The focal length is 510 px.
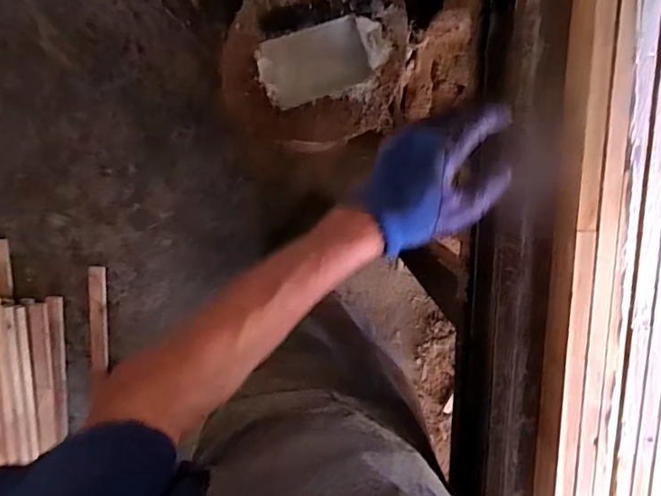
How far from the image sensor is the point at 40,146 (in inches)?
49.22

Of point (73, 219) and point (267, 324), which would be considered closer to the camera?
point (267, 324)

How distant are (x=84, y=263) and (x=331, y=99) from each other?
87.5 centimetres

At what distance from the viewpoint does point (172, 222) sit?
133.9cm

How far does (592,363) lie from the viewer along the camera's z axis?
461mm

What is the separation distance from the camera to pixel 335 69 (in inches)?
33.67

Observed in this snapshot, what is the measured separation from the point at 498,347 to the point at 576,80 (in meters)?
0.275

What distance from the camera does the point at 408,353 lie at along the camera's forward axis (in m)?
1.452

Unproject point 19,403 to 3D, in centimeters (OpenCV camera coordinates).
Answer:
(-83.1, 41.5, 141.0)

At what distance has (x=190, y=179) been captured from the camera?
1.320 m

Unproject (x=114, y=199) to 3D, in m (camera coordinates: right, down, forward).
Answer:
(-0.552, -0.124, 1.332)

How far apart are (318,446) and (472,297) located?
32.0cm

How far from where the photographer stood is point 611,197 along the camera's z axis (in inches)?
16.94

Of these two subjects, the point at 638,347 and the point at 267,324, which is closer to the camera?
the point at 267,324

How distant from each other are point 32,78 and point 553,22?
1.312 metres

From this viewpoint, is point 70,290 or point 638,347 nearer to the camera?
point 638,347

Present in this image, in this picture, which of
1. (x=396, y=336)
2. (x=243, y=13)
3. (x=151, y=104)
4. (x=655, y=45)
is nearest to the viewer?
(x=655, y=45)

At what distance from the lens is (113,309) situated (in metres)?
1.404

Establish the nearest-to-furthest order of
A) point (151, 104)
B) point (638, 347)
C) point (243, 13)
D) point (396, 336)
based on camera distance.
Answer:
point (638, 347), point (243, 13), point (151, 104), point (396, 336)

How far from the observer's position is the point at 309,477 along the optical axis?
13.95 inches

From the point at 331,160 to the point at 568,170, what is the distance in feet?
2.985

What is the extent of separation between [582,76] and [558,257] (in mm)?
163

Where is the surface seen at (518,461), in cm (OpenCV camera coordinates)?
(19.7, 22.3, 53.3)
